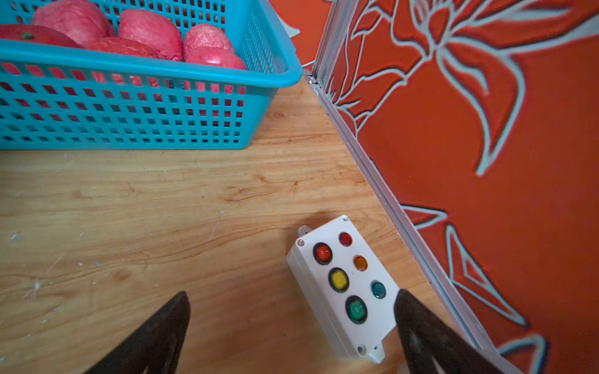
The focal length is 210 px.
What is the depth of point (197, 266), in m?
0.170
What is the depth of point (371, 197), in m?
0.272
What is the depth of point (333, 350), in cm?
15.9
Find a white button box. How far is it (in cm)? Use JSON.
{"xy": [343, 285], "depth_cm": 15.6}
